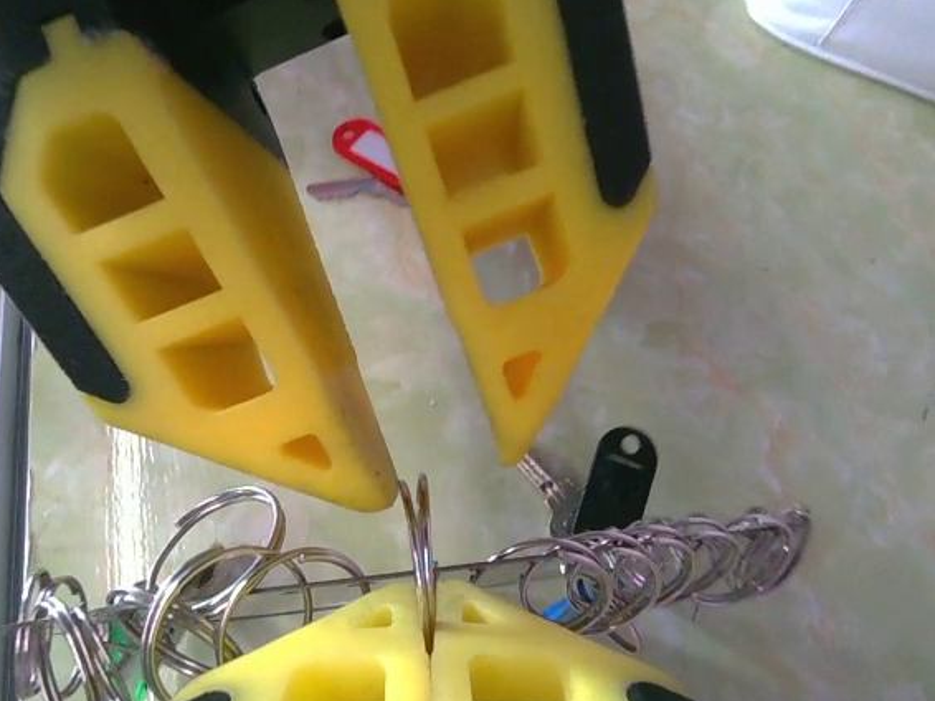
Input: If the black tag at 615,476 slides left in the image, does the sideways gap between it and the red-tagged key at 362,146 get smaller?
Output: yes
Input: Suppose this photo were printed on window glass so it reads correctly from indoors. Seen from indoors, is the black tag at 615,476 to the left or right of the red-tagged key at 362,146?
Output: right
